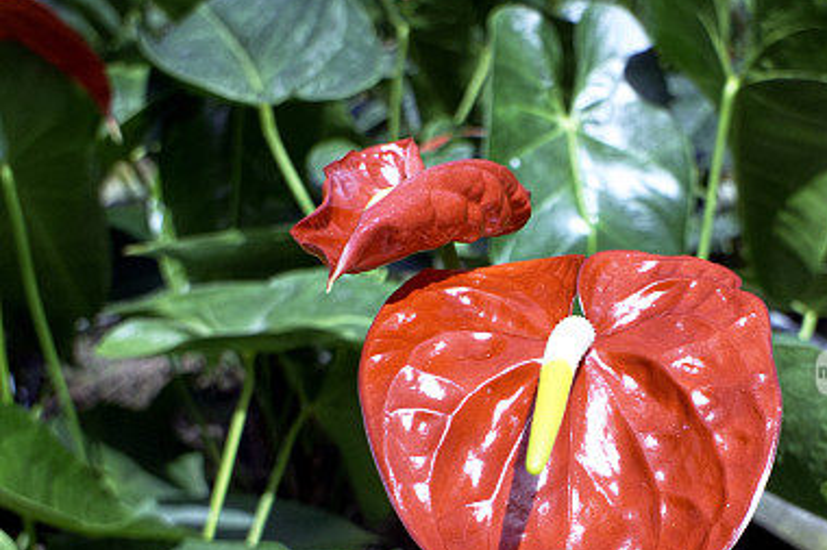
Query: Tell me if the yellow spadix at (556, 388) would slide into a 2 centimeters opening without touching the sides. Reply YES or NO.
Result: YES
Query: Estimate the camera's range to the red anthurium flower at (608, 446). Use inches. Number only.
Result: 17.0
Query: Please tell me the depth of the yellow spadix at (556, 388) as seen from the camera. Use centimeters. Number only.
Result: 41.7
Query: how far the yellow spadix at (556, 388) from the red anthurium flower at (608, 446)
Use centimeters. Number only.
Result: 2.9
